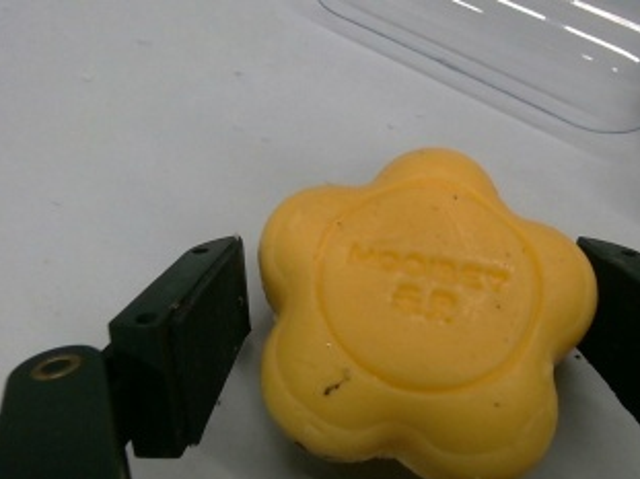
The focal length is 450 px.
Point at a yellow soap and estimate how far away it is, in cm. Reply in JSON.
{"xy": [431, 292], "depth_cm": 7.4}
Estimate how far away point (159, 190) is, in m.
0.12
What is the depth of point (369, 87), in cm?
14.3
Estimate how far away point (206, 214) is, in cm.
12.1
